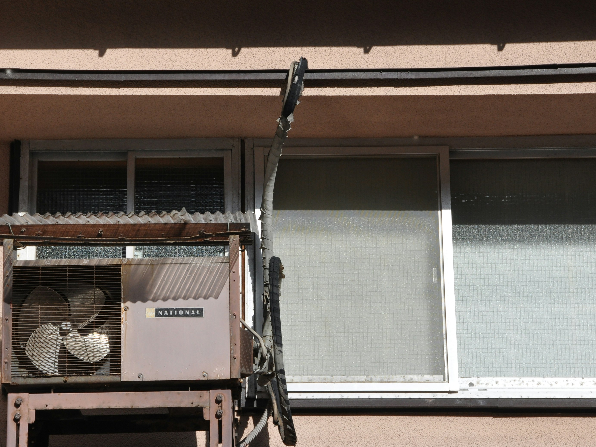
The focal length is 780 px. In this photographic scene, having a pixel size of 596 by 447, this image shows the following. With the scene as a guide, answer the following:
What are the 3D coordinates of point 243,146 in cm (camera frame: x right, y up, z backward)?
(-42, 60, -608)

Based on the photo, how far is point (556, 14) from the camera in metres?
6.06

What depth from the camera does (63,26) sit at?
5896 millimetres

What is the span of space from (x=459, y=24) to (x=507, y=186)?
1297 mm

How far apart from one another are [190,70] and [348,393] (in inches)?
102

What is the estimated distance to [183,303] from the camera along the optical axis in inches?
178

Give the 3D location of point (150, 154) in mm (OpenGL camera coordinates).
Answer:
(-1143, 536, -6043)

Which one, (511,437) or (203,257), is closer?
(203,257)

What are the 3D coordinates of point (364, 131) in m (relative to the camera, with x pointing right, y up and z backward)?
(0.50, 0.70, -6.06)

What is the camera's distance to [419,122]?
591cm

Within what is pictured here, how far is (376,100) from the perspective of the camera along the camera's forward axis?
5.56 m

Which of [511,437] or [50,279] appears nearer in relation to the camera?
[50,279]

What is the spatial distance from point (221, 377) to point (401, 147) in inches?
101

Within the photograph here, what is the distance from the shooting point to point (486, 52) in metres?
5.98

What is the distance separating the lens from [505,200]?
6180 millimetres

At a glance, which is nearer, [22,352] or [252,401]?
[22,352]

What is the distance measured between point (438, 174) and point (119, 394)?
3019mm

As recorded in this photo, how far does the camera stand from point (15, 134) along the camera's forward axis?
581cm

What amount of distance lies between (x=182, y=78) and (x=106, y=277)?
62.3 inches

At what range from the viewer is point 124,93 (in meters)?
5.38

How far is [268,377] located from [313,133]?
1.95 meters
